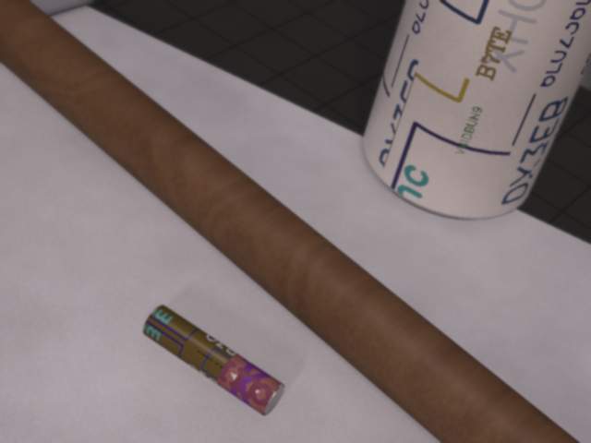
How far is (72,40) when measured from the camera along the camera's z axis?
36.8 centimetres

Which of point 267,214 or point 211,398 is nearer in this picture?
point 211,398

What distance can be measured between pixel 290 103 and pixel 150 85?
0.055 m

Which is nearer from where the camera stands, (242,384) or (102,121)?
(242,384)

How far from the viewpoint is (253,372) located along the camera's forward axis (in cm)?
29.1

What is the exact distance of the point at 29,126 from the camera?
1.204 feet

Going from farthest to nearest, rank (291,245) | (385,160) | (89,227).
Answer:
1. (385,160)
2. (89,227)
3. (291,245)

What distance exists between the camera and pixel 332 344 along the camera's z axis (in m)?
0.306

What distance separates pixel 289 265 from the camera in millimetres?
310

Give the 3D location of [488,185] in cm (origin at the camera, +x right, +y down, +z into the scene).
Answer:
(6.8, -1.2, 36.3)

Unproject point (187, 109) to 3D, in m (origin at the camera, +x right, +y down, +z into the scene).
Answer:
(-0.041, -0.043, 0.394)

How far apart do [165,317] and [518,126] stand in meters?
0.135

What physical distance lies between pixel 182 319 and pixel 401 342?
6.3 centimetres

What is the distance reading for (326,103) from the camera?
1.375 feet

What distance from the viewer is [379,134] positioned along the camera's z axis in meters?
0.374

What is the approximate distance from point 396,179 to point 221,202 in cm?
7.7

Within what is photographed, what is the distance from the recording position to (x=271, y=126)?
396mm
